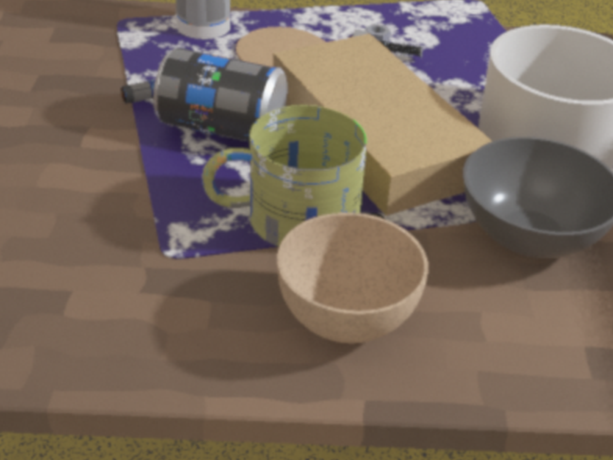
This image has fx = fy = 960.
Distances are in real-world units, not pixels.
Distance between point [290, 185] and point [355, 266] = 84 millimeters
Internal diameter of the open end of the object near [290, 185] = 94 millimeters
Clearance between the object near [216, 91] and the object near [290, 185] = 45 millimeters
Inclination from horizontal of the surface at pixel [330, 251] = 65°
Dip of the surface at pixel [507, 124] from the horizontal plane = 89°
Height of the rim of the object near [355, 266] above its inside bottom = 59 millimeters
